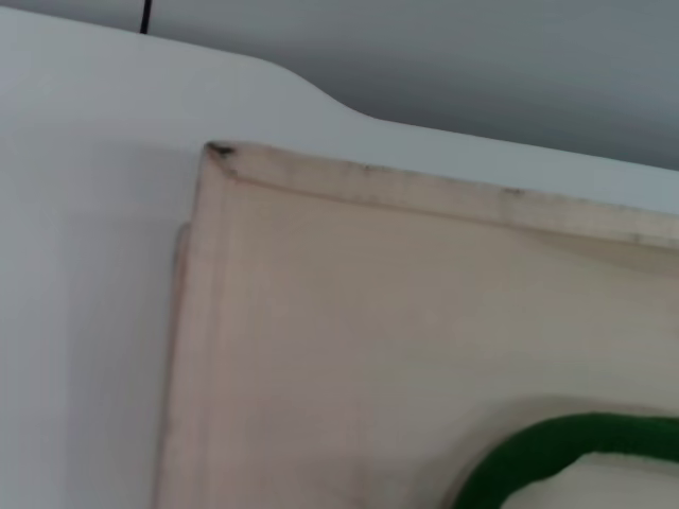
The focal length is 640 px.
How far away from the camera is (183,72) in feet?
0.991

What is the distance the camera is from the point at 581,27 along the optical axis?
13.54 inches

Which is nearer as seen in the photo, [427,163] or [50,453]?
[50,453]

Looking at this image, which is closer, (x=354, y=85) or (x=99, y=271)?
(x=99, y=271)

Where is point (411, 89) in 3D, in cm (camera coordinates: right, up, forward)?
(4.5, 9.6, 37.1)

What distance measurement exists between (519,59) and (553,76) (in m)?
0.026

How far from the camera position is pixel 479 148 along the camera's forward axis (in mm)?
342

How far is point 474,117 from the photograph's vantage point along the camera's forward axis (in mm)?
390

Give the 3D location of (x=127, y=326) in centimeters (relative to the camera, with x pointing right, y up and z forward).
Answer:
(-7.9, -2.7, 25.2)

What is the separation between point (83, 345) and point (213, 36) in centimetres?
17.2

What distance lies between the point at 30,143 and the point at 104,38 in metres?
0.063

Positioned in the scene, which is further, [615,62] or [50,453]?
[615,62]

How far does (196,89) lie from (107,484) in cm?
17.4

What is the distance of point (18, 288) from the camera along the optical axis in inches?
9.63

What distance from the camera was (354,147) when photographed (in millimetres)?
318

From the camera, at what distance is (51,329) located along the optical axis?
24.3 cm

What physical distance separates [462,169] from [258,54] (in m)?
0.122

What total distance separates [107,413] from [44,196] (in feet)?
0.298

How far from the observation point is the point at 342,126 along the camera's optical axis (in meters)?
0.320

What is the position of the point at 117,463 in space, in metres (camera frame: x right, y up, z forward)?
(-0.076, -0.074, 0.232)

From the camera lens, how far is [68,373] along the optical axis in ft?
0.783
